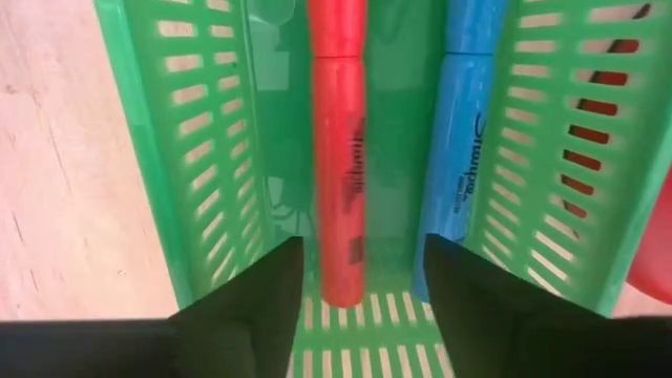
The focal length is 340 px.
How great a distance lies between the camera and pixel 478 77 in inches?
3.93

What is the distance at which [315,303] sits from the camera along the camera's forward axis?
14.4cm

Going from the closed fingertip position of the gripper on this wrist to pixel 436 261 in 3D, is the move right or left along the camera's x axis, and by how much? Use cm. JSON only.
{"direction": "right", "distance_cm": 1.8}

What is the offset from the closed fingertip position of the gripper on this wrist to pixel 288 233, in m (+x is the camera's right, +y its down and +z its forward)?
(-0.029, -0.001, 0.030)

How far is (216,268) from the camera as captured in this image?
94 millimetres

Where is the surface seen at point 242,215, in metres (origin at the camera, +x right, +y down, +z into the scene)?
(-0.030, 0.008, 0.113)

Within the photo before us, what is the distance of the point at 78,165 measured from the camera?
0.128m

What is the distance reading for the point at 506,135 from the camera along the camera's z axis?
11.6 cm

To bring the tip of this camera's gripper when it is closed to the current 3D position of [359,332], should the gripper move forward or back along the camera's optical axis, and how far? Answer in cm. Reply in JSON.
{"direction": "forward", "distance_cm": 2.6}

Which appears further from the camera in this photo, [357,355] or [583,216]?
[357,355]

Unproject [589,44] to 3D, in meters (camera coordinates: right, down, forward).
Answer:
(0.064, -0.037, 0.084)

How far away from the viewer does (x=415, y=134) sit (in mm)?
125

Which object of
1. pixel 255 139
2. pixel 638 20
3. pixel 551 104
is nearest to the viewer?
pixel 638 20

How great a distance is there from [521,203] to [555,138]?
2.6 cm

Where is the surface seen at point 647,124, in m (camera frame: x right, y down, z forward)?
(0.069, -0.015, 0.074)

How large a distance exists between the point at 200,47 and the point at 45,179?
9.5 centimetres

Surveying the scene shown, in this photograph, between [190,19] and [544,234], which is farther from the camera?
[544,234]

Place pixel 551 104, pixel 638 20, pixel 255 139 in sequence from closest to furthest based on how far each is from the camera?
1. pixel 638 20
2. pixel 551 104
3. pixel 255 139

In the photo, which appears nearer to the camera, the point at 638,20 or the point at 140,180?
the point at 638,20

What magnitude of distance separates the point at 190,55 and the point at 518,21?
0.313ft

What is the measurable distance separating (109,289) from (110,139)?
7.1 cm

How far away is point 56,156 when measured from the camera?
4.96 inches

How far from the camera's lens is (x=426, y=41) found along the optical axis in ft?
0.366

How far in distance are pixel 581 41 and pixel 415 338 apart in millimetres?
111

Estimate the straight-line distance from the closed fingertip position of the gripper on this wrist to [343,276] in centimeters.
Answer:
1.9

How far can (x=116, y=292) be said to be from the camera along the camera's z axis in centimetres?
15.2
